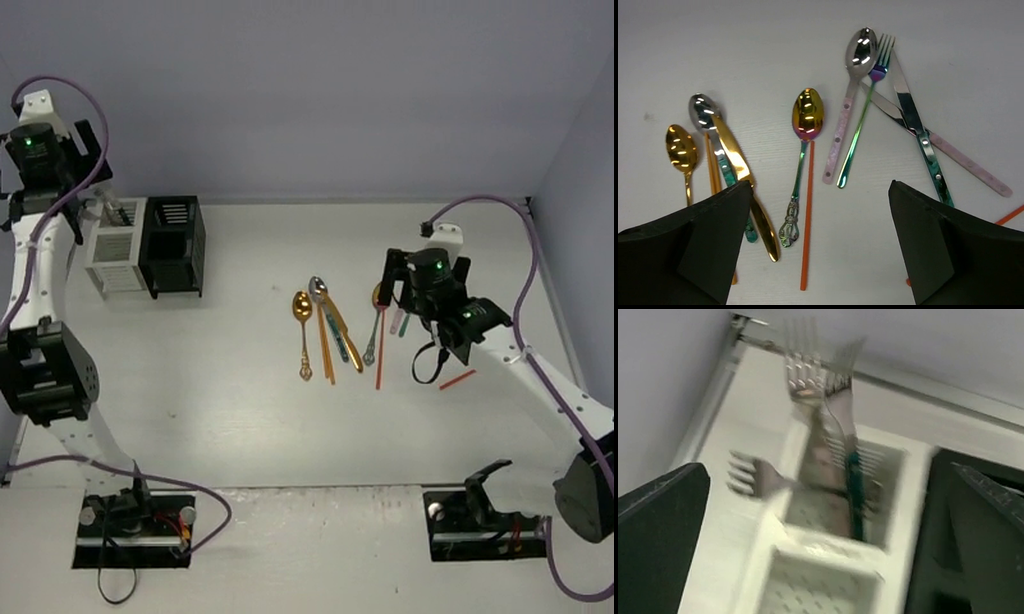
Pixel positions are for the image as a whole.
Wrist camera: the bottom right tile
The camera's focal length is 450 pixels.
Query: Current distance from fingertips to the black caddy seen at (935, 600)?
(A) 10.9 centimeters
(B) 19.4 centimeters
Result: B
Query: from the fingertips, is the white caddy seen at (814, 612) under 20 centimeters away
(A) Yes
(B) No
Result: B
